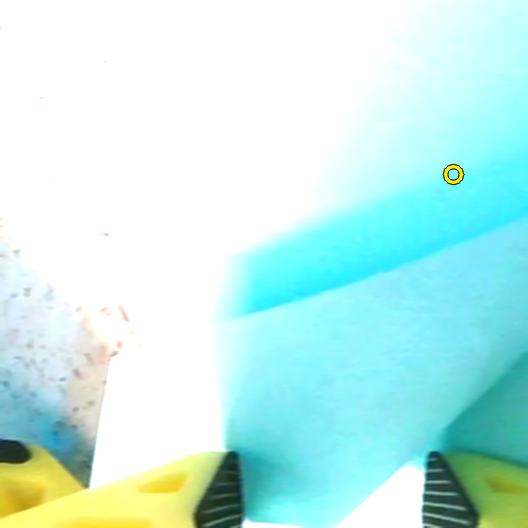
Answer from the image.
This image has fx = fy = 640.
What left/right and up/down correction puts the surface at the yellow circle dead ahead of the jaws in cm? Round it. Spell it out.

one centimetre right / five centimetres up

